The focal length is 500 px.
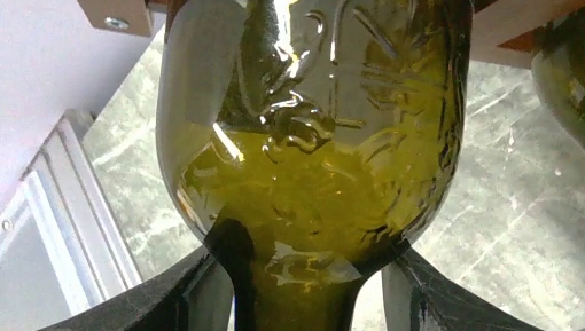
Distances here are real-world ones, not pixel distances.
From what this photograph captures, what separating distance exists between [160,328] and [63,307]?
0.409 meters

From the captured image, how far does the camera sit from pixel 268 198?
0.102 m

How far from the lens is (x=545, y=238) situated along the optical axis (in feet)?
0.743

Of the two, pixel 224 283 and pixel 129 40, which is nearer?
pixel 224 283

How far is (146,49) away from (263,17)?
341 millimetres

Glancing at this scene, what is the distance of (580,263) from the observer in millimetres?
217

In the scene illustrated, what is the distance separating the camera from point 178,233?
1.220 ft

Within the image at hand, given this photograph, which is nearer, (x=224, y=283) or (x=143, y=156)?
(x=224, y=283)

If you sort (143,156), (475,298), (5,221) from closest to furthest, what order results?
(475,298) → (143,156) → (5,221)

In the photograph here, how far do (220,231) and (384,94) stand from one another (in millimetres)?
46

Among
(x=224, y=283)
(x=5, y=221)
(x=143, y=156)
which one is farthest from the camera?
(x=5, y=221)

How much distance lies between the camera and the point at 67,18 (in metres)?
0.388

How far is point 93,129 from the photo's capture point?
1.458 ft

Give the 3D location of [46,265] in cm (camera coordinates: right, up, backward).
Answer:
(-22.3, -9.1, -46.4)

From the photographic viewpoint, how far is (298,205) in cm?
10.1

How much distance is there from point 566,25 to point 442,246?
0.142 metres

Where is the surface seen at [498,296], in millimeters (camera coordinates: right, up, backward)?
(102, -64, -236)

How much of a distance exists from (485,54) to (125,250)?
0.329 meters

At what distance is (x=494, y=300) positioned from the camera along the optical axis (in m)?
0.237

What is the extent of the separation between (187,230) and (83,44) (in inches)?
6.93

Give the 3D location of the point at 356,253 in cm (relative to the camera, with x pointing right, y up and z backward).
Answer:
(1.4, -1.9, -10.4)

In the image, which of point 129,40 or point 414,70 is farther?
point 129,40

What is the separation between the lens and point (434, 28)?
0.103m
